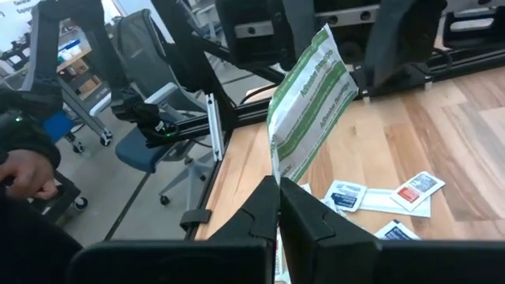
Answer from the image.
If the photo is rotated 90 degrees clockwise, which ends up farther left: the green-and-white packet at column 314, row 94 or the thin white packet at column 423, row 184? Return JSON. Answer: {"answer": "the thin white packet"}
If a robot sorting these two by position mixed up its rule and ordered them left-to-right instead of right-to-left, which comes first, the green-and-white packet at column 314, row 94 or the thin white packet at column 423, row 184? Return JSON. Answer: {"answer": "the green-and-white packet"}
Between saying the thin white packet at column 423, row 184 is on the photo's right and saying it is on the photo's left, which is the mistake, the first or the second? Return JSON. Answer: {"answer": "the second"}
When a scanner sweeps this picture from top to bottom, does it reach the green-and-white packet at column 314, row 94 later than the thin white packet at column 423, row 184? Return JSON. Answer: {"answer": "no"}
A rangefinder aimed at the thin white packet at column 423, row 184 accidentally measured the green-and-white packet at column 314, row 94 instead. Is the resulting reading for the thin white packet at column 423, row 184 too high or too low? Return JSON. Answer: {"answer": "too low"}
